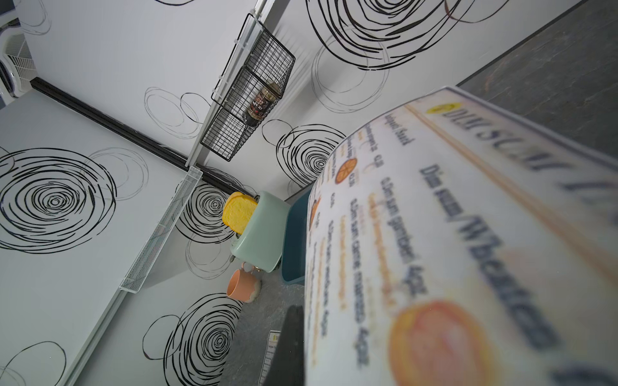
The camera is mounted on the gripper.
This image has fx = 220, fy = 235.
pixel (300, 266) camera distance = 0.607 m
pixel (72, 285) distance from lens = 0.639 m
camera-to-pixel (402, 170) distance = 0.078 m
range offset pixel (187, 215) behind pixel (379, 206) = 0.823 m
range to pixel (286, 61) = 0.507 m
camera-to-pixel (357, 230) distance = 0.074 m
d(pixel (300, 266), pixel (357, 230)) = 0.564 m
